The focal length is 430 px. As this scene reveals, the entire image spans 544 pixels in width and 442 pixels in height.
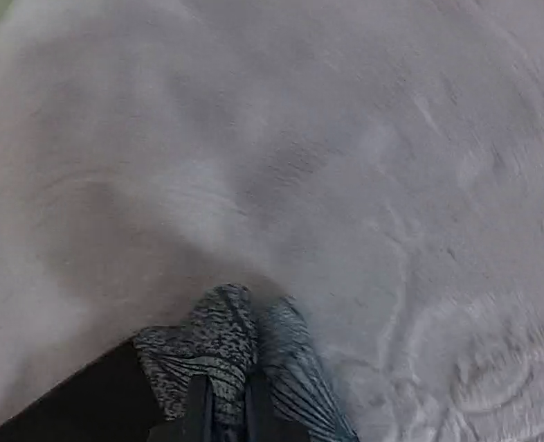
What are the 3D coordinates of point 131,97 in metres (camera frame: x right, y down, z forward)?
(-0.066, -0.061, 0.193)

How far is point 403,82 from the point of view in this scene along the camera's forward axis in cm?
14.9

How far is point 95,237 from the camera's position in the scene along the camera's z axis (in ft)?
0.591

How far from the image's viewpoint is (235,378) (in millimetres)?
117

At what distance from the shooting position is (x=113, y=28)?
0.216 m

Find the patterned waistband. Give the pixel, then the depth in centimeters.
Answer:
(229, 323), 12.9 centimeters

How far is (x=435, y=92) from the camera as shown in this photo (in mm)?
144

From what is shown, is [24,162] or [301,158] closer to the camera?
[301,158]

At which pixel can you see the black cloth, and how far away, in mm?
[70,420], 146 mm

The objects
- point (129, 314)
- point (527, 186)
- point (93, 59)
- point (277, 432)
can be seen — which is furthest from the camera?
point (93, 59)

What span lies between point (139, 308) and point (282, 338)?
6.6 centimetres

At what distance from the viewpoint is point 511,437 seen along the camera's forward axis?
0.105m

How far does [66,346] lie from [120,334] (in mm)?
35

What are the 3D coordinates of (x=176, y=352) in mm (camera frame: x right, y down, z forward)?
(-32, 43, 134)

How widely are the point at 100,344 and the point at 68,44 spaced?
7.25 inches

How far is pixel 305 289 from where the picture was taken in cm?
14.2

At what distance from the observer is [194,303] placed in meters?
0.154

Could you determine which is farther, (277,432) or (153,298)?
(153,298)

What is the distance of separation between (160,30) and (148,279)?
127mm
